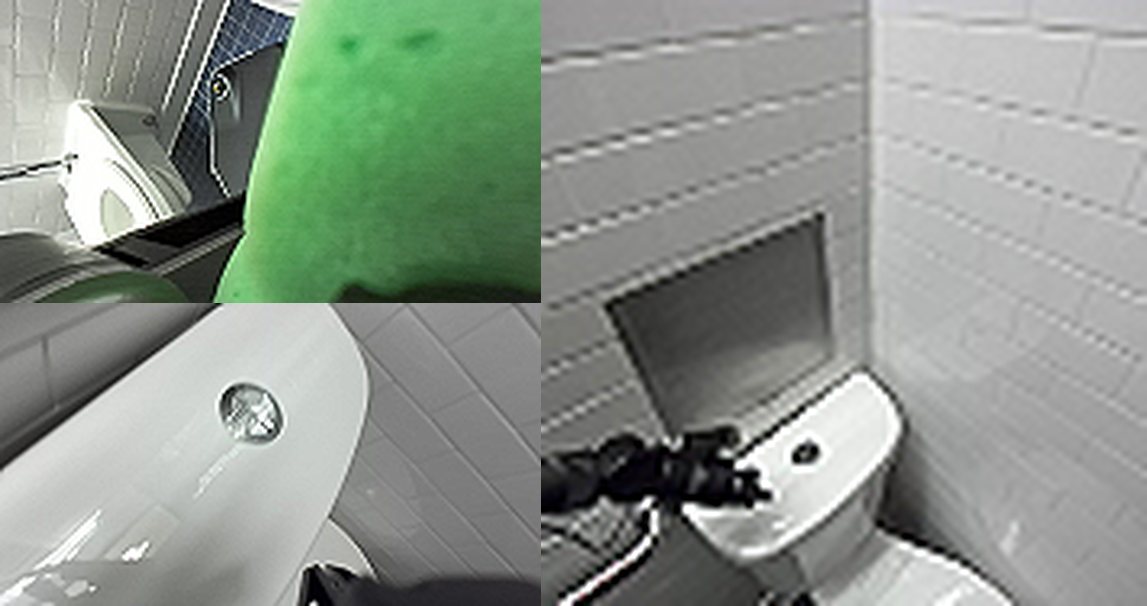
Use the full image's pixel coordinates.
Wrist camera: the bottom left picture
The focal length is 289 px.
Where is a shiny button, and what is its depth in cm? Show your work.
Pixel: (252, 411)
Opposite edges: (227, 390), (273, 436)
Span in pixels = sqrt((273 - 227)^2 + (436 - 390)^2) = 65 px
True span: about 5.4 cm
Depth = focal length * true span / span in pixels = 289 * 5.4 / 65 = 24.0 cm
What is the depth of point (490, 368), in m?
0.352
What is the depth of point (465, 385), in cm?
37.8
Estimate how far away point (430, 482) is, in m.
0.510
